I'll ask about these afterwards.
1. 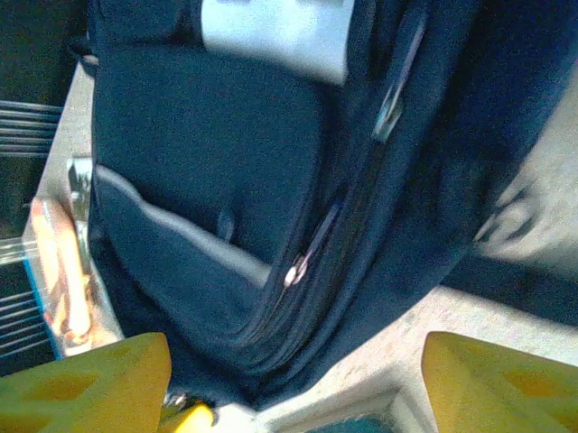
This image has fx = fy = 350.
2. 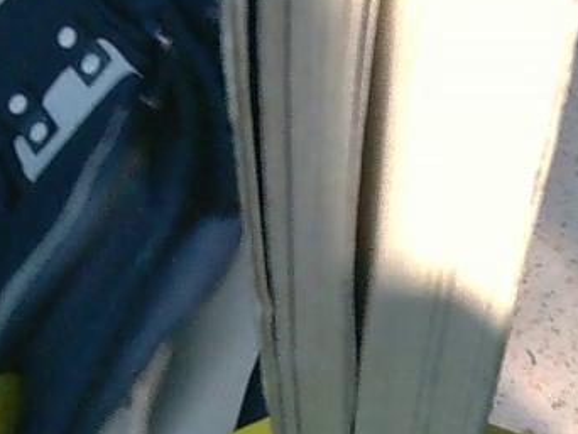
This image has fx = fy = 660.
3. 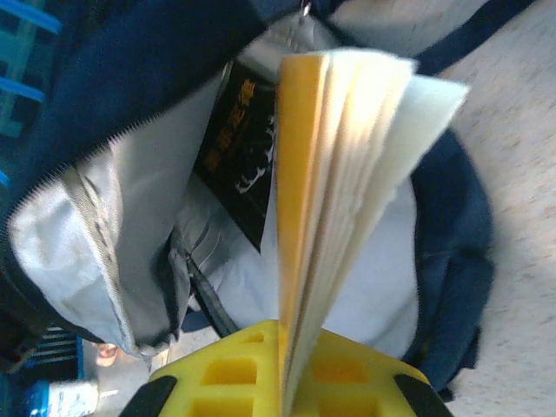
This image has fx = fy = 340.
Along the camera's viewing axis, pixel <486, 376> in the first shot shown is sixty-six millimetres out.
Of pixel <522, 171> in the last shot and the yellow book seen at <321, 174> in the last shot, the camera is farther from pixel <522, 171> in the last shot.
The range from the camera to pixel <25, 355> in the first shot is six hundred ninety-seven millimetres.
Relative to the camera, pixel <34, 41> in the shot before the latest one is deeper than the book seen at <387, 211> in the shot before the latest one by four hundred thirty millimetres.
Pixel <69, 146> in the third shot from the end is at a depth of four hundred eighty-two millimetres.
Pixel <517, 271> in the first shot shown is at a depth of one hundred sixty millimetres.
